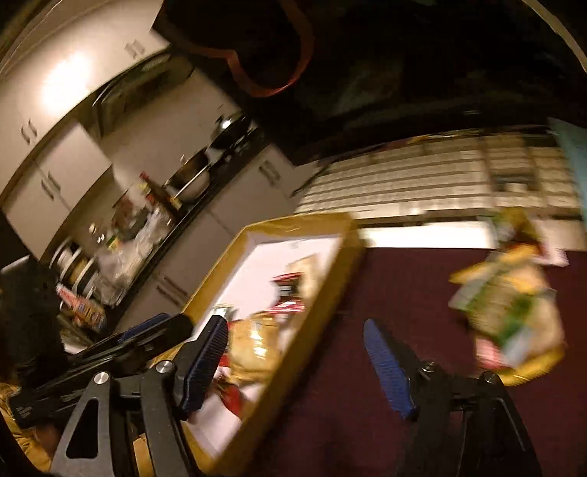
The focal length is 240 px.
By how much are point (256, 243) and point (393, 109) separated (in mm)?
318

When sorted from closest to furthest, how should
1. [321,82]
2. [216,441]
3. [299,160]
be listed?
[216,441] → [321,82] → [299,160]

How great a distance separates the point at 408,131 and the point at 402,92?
0.204 feet

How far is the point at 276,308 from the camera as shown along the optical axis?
25.0 centimetres

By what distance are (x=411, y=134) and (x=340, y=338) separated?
291mm

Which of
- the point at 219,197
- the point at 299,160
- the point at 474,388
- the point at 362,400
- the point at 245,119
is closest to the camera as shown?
the point at 474,388

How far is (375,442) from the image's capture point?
4.57 inches

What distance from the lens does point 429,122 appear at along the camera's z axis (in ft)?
0.857

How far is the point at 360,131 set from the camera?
335 mm

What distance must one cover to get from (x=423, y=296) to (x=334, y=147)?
0.294m

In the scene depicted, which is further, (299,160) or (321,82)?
(299,160)

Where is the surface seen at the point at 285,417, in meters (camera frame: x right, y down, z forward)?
(-0.007, 0.161, 0.170)

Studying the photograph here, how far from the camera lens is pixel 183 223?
0.956 m

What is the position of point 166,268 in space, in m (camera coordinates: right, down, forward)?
(-0.543, 0.122, 0.905)

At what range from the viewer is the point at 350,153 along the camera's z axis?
37.5 centimetres

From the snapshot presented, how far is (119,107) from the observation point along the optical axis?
924mm

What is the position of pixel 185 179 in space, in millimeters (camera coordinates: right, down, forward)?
(-569, -323, 1148)

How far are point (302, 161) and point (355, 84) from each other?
0.207 meters

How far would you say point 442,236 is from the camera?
0.693 feet

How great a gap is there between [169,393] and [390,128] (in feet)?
1.225

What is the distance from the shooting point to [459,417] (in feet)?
0.311

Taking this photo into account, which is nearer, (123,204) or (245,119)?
(123,204)

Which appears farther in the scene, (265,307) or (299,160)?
(299,160)
